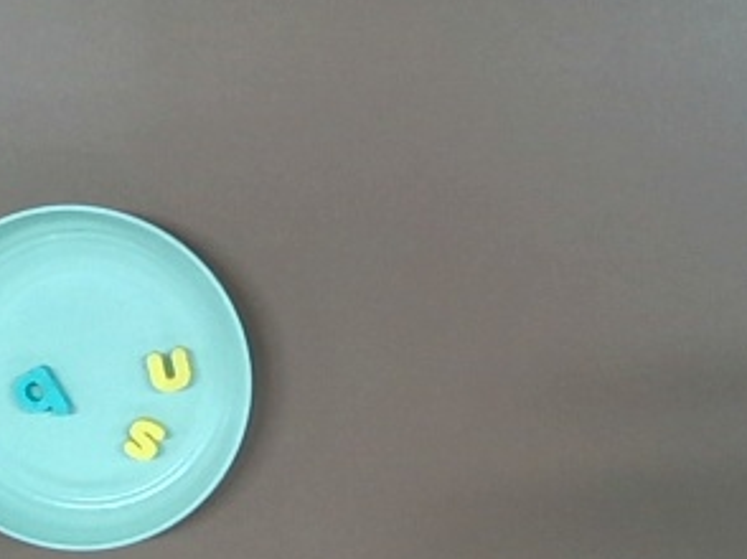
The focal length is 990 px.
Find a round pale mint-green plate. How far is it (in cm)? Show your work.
Location: (72, 290)
Edges: (74, 207), (74, 550)
Size in the image = 550 − 207 = 343 px
Physical size ≈ 19.7 cm
Depth = focal length × physical size ÷ size in the image = 990 × 19.7 ÷ 343 = 56.9 cm
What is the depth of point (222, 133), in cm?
55.3
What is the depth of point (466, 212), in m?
0.559
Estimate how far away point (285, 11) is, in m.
0.543
